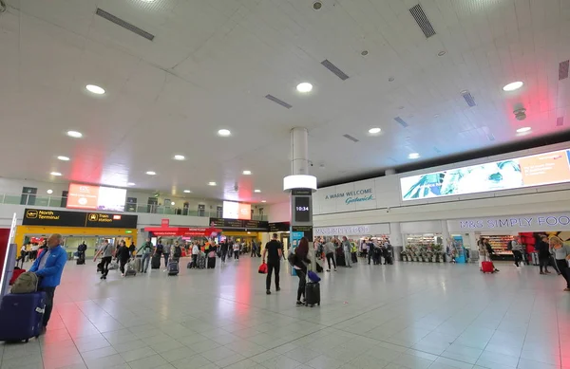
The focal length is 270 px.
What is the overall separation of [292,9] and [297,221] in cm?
572

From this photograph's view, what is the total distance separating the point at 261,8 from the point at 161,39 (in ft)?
6.83

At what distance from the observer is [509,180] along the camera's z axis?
1177 cm

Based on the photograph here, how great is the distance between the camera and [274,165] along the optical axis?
14.0 metres

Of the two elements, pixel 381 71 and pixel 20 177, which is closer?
pixel 381 71

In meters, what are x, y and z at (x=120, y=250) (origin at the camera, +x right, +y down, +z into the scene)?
(-6.44, 2.60, 10.53)

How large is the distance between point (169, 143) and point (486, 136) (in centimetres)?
1259

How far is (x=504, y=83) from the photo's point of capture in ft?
22.9

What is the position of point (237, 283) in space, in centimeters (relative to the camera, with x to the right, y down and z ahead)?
(-146, 300, 817)

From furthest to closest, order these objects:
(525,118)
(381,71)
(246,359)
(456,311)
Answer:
(525,118)
(381,71)
(456,311)
(246,359)

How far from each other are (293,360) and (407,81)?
21.7ft

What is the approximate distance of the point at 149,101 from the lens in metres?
7.47

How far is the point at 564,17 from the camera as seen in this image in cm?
486

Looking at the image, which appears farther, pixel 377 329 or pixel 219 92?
pixel 219 92

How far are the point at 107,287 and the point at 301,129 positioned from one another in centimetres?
747

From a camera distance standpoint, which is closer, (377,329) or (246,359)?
(246,359)

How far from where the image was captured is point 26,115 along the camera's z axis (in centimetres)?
822

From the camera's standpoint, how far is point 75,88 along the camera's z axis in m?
6.79

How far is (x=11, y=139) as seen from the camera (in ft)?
33.4

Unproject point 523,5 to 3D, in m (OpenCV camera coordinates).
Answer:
(4.04, -3.04, 4.55)

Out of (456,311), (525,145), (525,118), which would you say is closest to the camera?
(456,311)

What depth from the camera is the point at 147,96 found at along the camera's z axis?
283 inches

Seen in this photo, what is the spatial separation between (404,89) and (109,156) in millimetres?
12262
